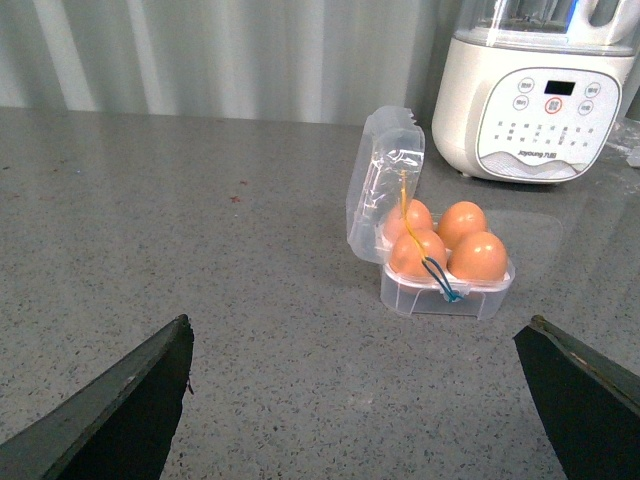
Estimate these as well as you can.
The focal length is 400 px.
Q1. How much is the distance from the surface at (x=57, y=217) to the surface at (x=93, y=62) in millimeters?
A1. 446 millimeters

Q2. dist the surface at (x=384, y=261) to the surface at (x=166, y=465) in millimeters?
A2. 193 millimeters

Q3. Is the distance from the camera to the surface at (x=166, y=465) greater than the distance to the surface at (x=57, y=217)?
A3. no

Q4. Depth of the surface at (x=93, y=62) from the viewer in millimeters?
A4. 714 millimeters

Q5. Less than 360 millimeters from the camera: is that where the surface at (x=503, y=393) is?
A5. yes

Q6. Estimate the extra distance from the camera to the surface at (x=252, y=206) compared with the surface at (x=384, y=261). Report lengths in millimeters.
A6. 147 millimeters

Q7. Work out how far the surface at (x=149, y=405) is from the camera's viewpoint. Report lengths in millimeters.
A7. 78 millimeters

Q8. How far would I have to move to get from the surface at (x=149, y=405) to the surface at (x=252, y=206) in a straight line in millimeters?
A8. 385 millimeters

